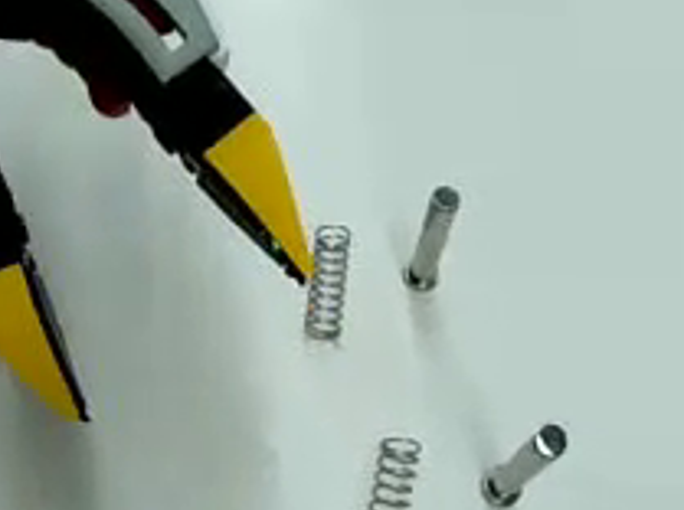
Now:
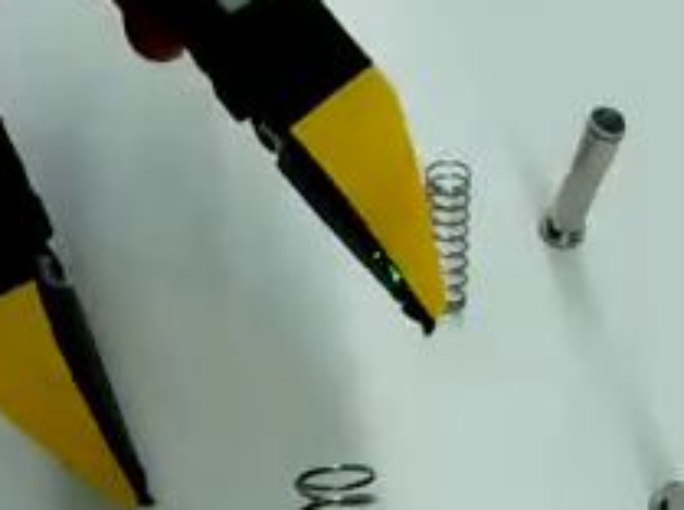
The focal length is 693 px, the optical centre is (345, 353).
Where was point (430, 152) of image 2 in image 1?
[322, 207]
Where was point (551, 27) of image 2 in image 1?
[433, 102]
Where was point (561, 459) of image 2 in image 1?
[409, 444]
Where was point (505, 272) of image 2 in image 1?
[373, 303]
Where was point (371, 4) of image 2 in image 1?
[286, 80]
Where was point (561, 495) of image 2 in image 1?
[408, 471]
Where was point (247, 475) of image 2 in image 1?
[170, 449]
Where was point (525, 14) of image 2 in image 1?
[413, 90]
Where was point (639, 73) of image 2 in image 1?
[504, 141]
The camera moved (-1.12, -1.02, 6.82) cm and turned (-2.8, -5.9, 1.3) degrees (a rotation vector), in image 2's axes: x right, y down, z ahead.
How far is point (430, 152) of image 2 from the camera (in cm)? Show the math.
In image 1: (322, 207)
Lens distortion: too large to triangulate
Depth: about 24.4 cm
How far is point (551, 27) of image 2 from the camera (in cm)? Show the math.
In image 1: (433, 102)
Lens distortion: too large to triangulate
Depth: about 27.3 cm
